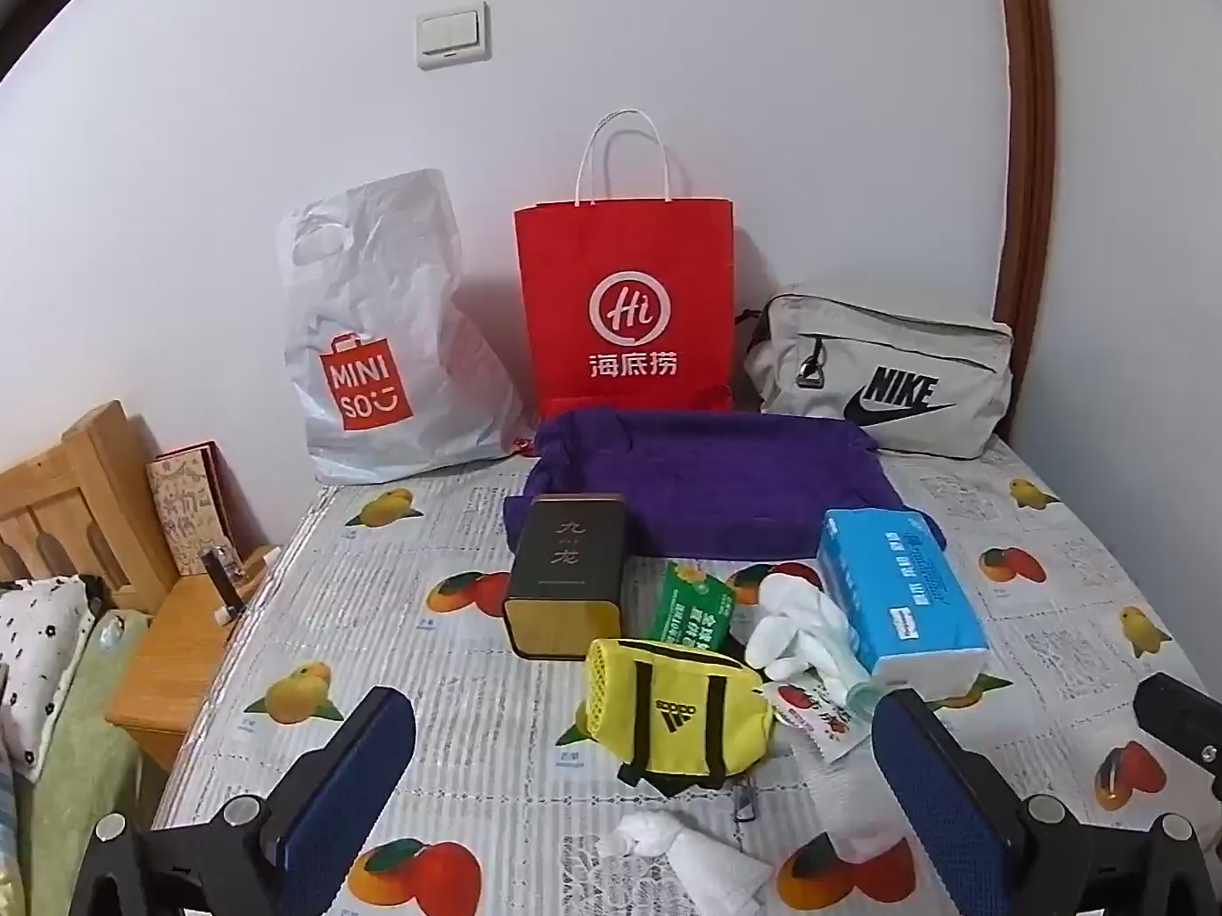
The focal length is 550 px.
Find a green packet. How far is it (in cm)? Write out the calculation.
Location: (696, 602)
Edges: (660, 599), (731, 616)
Apparent size = √((731 − 660)² + (616 − 599)²) = 73 px
Physical size ≈ 5.0 cm
Depth = focal length × physical size / apparent size = 550 × 5.0 / 73 = 37.7 cm
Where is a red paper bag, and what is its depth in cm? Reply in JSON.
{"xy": [627, 285], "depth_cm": 53.0}
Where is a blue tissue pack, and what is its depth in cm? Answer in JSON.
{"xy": [914, 623], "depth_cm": 32.3}
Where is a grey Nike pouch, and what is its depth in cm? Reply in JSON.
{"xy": [923, 381], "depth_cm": 56.9}
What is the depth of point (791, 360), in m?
0.609
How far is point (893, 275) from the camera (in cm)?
66.4
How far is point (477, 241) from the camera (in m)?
0.588
